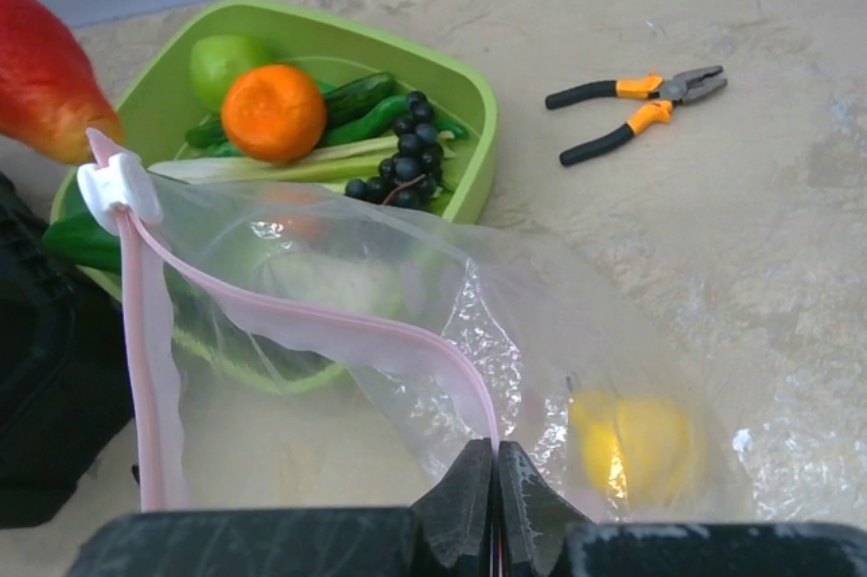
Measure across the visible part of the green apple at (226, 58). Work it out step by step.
Actual size: about 6.9 cm
Edges: (193, 90), (249, 38)
Size in the image = sqrt((249 - 193)^2 + (90 - 38)^2) = 76 px
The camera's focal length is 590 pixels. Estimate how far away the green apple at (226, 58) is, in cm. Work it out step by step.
Distance from the camera = focal length * actual size / size in the image = 590 * 6.9 / 76 = 53.6 cm
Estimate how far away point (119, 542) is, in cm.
3.2
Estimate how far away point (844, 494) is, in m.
0.351
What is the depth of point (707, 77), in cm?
46.0
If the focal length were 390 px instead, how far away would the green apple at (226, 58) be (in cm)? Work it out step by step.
Distance from the camera = focal length * actual size / size in the image = 390 * 6.9 / 76 = 35.4 cm
